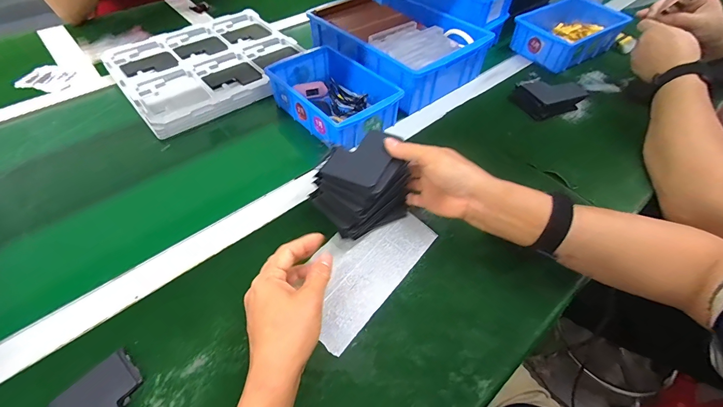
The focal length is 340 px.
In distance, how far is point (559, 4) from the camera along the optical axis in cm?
76.2

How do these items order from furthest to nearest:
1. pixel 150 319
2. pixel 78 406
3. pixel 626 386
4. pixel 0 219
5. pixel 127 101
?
pixel 626 386, pixel 127 101, pixel 0 219, pixel 150 319, pixel 78 406

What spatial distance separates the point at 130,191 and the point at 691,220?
758 mm

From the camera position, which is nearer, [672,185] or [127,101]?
[672,185]

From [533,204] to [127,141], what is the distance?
1.856ft

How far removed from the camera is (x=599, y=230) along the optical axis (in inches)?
12.87

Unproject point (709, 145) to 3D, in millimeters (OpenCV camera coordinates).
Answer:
(456, -76, 445)

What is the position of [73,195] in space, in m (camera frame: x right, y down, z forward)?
(-0.384, -0.010, 0.453)

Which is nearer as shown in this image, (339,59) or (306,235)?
(306,235)

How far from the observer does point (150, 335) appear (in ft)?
1.098

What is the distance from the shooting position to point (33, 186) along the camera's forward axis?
45.6 centimetres

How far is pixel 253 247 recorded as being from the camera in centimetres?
40.7

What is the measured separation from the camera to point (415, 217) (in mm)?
437

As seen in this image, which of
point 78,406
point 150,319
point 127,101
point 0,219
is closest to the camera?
point 78,406

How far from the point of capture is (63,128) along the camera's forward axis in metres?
0.524

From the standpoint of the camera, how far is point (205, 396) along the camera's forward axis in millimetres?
302

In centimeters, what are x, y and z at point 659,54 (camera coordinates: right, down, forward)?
(47.1, -23.5, 53.7)

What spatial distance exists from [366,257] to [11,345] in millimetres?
360

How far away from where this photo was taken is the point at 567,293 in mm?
372

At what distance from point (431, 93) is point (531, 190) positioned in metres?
0.303

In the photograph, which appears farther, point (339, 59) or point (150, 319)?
point (339, 59)

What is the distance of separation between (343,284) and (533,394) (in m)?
0.374

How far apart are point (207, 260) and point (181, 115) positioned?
265mm
